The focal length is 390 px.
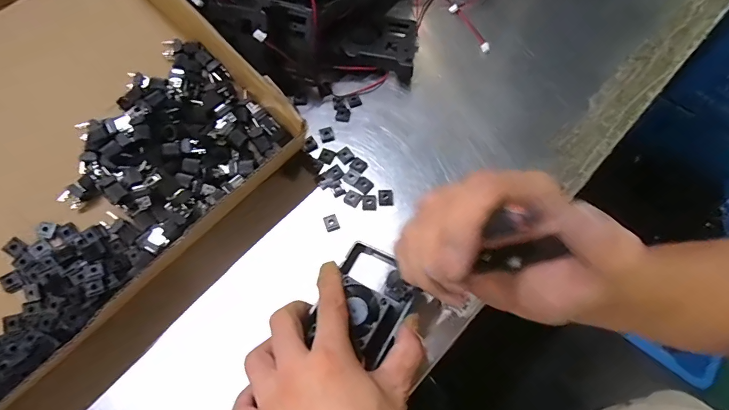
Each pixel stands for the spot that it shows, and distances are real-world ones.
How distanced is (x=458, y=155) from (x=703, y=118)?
3.087 feet

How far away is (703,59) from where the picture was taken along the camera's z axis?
2.881 ft

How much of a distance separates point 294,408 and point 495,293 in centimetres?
13.3

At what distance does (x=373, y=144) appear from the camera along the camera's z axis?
1.215 ft

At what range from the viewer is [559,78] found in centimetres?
40.0

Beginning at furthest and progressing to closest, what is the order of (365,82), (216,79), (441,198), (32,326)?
(365,82) > (216,79) > (32,326) > (441,198)

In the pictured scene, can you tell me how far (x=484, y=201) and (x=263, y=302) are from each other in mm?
228

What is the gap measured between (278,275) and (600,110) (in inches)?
13.39

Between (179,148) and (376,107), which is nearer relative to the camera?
(179,148)

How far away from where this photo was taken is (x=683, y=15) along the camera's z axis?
1.383 ft

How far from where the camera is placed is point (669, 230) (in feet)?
3.182

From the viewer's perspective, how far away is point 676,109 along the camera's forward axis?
96.3cm

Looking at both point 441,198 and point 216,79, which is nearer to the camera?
point 441,198

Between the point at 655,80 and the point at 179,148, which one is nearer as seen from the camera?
the point at 179,148

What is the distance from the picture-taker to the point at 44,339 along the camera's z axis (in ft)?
0.961

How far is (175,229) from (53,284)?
10.1 cm

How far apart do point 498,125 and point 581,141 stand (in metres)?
0.076

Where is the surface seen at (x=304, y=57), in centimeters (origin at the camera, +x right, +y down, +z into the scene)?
(-5.7, -13.9, 36.8)

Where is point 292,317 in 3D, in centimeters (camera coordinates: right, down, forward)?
(-4.8, 7.5, 26.0)

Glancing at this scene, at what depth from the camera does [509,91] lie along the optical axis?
15.62 inches

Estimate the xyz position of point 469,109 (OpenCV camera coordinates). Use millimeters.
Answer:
(104, -94, 387)

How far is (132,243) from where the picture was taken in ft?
1.045

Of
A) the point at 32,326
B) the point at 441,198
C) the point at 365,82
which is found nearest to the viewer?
the point at 441,198
